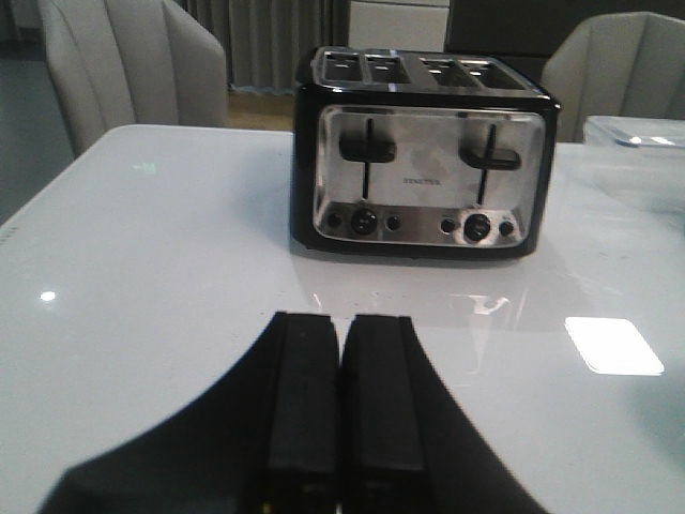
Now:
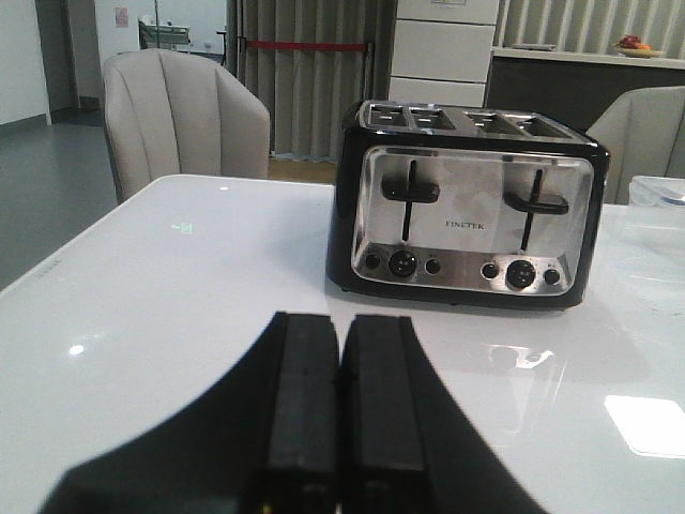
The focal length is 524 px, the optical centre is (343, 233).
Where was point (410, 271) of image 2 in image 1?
[371, 229]
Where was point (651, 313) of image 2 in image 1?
[598, 256]
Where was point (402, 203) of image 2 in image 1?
[361, 163]
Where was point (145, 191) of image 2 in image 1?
[99, 144]
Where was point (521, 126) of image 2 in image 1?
[478, 73]
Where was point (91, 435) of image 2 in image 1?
[64, 411]
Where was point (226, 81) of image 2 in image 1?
[175, 15]
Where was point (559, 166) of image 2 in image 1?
[512, 121]
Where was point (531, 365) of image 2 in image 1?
[488, 311]
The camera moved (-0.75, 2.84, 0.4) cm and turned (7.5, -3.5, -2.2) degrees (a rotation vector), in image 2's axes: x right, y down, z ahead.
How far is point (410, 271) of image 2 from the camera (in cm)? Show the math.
In image 1: (371, 229)
Lens distortion: small
Without the rotation = (371, 229) rotated by (-7.5, 3.5, 2.2) degrees = (402, 300)
Shift in y = 300 − 271 = 29 px
Pixels from centre = 300 − 233 = 67 px
Depth = (focal length × move down − pixels from centre × move ahead) ÷ shift = (524 × 2.84 − 67 × 0.4) ÷ 29 = (1488.16 − 26.8) ÷ 29 = 1461.36 ÷ 29 = 50.4 cm
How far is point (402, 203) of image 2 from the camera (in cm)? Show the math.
In image 1: (361, 163)
Lens distortion: small
Without the rotation = (361, 163) rotated by (-7.5, 3.5, 2.2) degrees = (394, 233)
Shift in y = 233 − 203 = 30 px
Pixels from centre = 233 − 233 = 0 px
Depth = (focal length × move down − pixels from centre × move ahead) ÷ shift = (524 × 2.84 − 0 × 0.4) ÷ 30 = (1488.16 − 0) ÷ 30 = 1488.16 ÷ 30 = 49.6 cm
